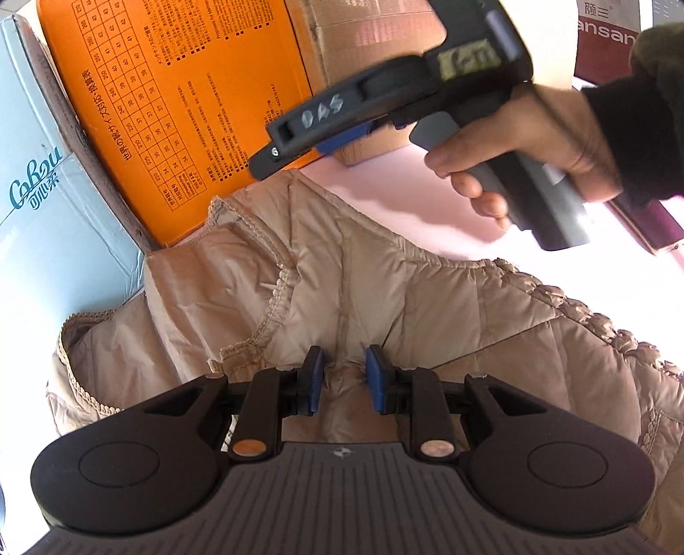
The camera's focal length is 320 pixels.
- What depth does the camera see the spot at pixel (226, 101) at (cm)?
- 24.2 centimeters
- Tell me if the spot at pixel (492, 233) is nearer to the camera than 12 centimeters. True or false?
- false
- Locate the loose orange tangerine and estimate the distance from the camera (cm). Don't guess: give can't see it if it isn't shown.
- can't see it
